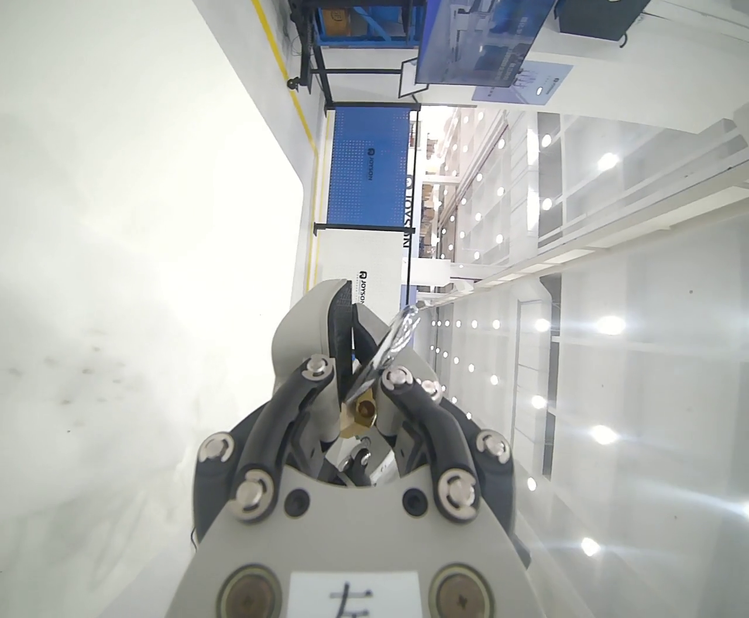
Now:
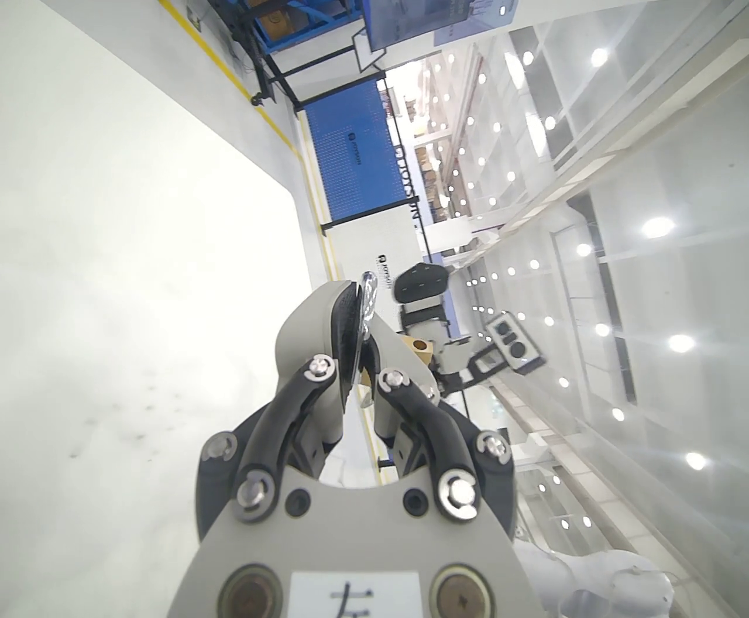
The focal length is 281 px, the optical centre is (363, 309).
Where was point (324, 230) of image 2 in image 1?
[316, 229]
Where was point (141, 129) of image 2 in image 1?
[181, 70]
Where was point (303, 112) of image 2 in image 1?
[333, 112]
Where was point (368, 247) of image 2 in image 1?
[354, 259]
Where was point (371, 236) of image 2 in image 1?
[359, 250]
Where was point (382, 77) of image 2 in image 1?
[417, 109]
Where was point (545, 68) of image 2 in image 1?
[558, 154]
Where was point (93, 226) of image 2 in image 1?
[93, 152]
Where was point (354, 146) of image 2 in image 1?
[371, 161]
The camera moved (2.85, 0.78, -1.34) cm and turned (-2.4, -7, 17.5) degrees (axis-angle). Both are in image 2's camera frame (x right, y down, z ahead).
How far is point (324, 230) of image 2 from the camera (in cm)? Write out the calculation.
Match in image 1: (316, 229)
Lens distortion: small
Without the rotation = (316, 229) rotated by (2.4, 7, -17.5) degrees = (326, 230)
Shift in x = 326 - 324 = 2 px, too small to triangulate
Depth by eye ≈ 313.9 cm
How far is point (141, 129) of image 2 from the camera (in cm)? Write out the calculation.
Match in image 1: (181, 70)
Lens distortion: too large to triangulate
Depth by eye ≈ 27.9 cm
